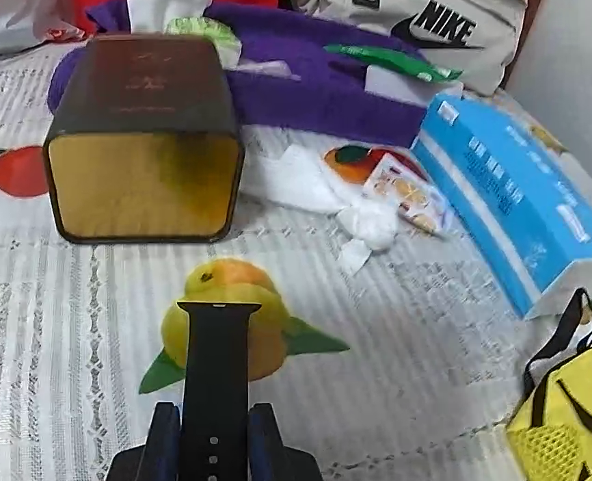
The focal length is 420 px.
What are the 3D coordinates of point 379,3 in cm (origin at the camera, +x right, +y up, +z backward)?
(10.9, 27.6, -42.8)

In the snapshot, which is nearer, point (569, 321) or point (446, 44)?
point (569, 321)

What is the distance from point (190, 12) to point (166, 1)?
1.23 inches

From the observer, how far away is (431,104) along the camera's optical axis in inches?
11.31

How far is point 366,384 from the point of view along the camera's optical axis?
164 mm

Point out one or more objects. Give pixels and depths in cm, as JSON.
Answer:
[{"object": "black strap", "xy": [215, 381], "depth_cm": 11.9}]

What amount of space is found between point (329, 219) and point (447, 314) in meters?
0.08

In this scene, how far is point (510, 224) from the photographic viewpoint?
0.755 feet

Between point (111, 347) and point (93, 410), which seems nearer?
point (93, 410)

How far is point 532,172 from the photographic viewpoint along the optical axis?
0.23 m

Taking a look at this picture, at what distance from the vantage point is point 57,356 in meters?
0.14

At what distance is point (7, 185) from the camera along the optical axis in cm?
19.0

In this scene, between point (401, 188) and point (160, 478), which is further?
point (401, 188)

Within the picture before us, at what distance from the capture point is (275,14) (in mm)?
416

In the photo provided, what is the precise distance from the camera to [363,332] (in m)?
0.18

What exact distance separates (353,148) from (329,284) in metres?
0.13

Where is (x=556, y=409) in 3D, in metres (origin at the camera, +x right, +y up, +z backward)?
(0.124, -0.068, -0.154)

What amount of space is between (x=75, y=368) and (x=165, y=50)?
16.4 cm
